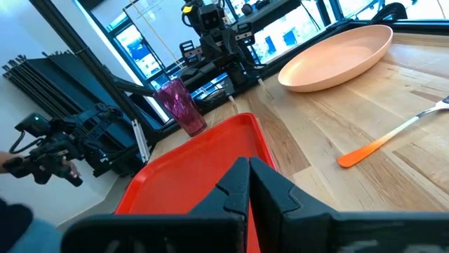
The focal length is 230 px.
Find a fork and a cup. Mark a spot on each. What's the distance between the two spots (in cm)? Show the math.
Fork: at (349, 159), depth ≈ 29.6 cm
Cup: at (172, 95), depth ≈ 60.2 cm
Difference across the image ≈ 33.1 cm
Depth difference = 60.2 - 29.6 = 30.6 cm
Total distance = √(difference across the image² + depth difference²) = √(33.1² + 30.6²) = 45.1 cm
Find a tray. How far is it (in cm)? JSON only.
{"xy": [173, 183], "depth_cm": 50.2}
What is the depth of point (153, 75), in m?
3.532
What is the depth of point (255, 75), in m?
0.736
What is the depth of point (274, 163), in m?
0.372
